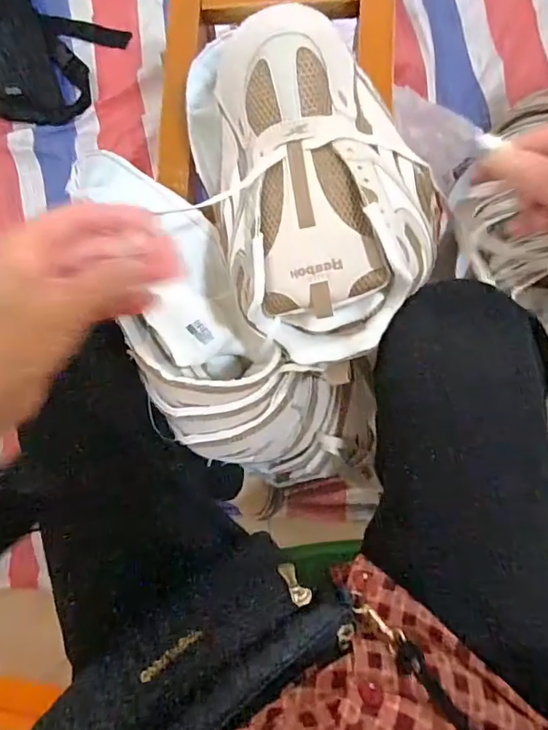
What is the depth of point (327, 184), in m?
0.32
